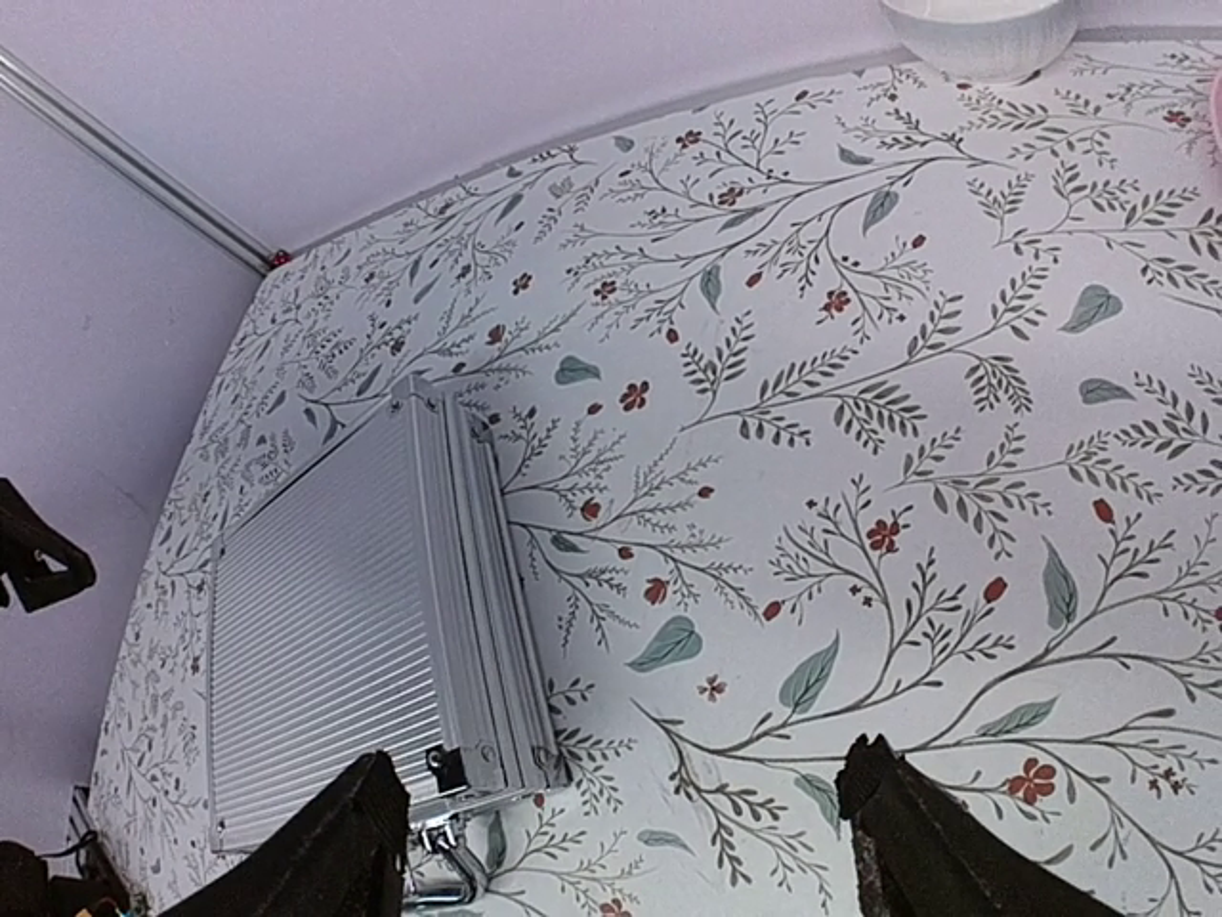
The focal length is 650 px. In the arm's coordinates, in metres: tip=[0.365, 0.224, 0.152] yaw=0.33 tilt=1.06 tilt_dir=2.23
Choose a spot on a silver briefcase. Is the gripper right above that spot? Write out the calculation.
Silver briefcase: pixel (371, 629)
Where the gripper would land: (831, 779)
Gap right in the picture ≈ -0.170 m
Gap up in the picture ≈ 0.068 m
Picture right, in the arm's axes = (cos(yaw), sin(yaw)) = (cos(0.33), sin(0.33)) = (0.946, 0.324)
Picture up, in the arm's axes = (-sin(yaw), cos(yaw)) = (-0.324, 0.946)
Move = gap right · picture right + gap up · picture up = -0.170 · (0.946, 0.324) + 0.068 · (-0.324, 0.946) = (-0.183, 0.009) m
Target = tip + move = (0.365, 0.224) + (-0.183, 0.009) = (0.182, 0.233) m
Length of the move = √((-0.183)² + 0.009²) = 0.183 m
Lined up (within 0.02 m)? 0.183 ≥ 0.02, so no
